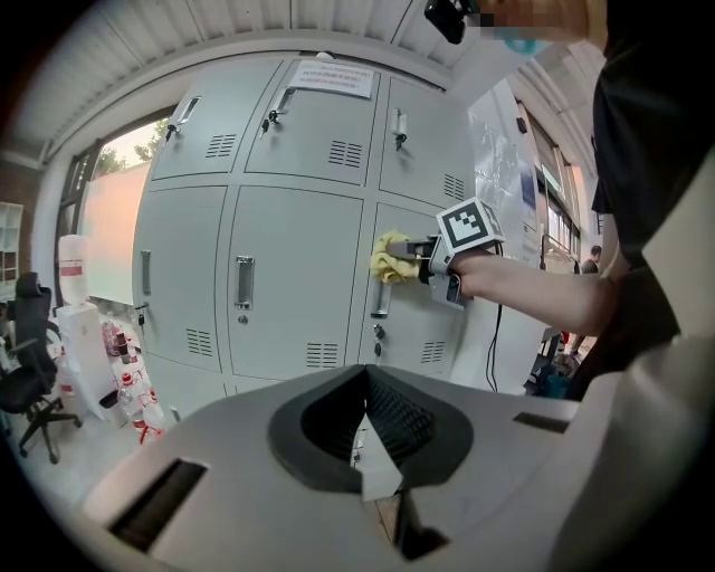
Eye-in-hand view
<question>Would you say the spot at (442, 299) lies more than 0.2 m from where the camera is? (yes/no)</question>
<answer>Yes.</answer>
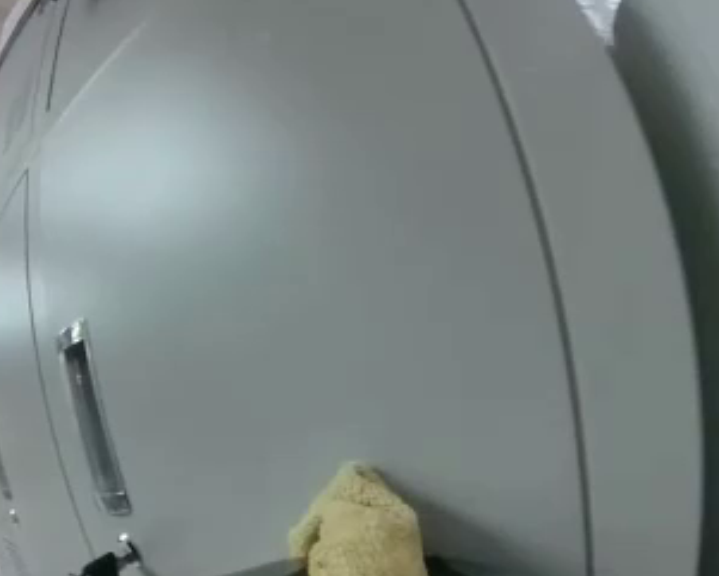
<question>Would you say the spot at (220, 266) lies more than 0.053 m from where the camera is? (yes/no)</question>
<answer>Yes.</answer>
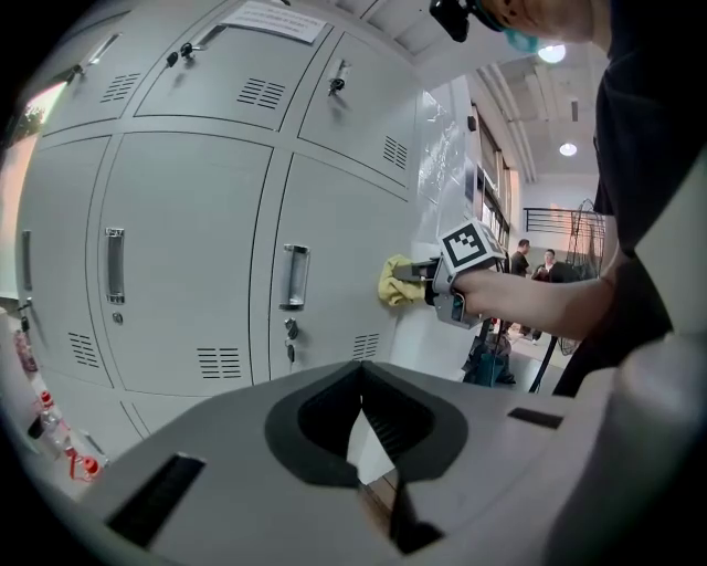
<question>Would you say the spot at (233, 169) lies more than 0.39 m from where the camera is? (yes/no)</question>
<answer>No.</answer>
